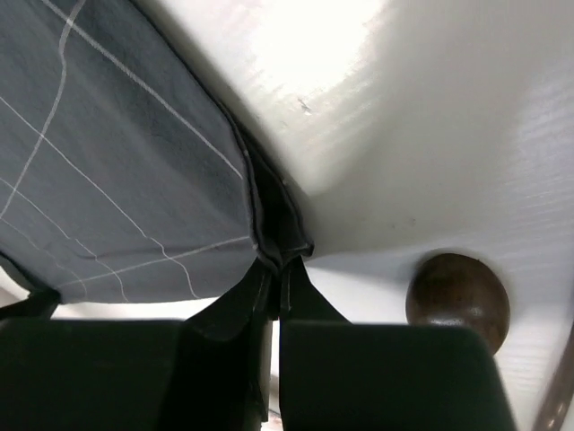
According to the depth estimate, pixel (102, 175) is 16.4 cm from the camera.
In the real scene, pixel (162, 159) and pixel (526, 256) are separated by 12.3 cm, point to point.
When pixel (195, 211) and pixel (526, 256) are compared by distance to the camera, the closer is pixel (526, 256).
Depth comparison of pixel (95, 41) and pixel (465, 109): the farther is pixel (95, 41).
